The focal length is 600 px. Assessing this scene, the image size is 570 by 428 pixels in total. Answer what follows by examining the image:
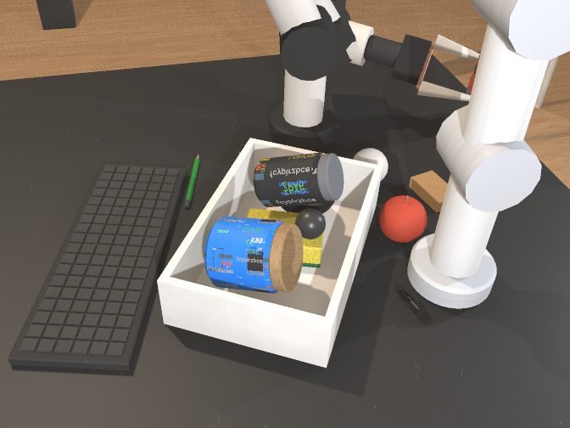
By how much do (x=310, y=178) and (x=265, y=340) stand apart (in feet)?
0.670

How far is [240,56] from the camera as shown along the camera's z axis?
268.2 centimetres

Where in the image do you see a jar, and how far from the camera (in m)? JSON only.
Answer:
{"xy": [298, 179], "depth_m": 0.745}

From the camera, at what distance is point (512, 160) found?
602 mm

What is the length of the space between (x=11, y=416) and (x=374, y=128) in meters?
0.711

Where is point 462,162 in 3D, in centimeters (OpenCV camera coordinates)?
(18.8, -5.4, 62.3)

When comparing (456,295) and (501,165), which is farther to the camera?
(456,295)

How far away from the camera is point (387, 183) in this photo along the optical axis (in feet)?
3.065

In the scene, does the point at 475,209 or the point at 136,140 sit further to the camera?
the point at 136,140

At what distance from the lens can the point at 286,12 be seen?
855 millimetres

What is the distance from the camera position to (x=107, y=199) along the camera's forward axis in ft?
2.811

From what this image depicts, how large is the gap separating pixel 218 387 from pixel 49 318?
215mm

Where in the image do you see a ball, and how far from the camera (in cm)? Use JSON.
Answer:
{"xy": [310, 223], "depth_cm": 74.8}

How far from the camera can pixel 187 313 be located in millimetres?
687

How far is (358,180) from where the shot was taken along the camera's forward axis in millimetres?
858

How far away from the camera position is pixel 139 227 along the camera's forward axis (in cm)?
81.5

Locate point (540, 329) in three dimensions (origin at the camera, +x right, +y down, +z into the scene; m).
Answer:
(0.316, 0.143, 0.722)

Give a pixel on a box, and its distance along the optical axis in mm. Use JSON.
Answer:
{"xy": [429, 188], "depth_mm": 894}

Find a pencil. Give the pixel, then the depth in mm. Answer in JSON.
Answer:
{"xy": [192, 183], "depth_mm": 906}

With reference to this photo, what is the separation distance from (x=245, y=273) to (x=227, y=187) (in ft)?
0.532
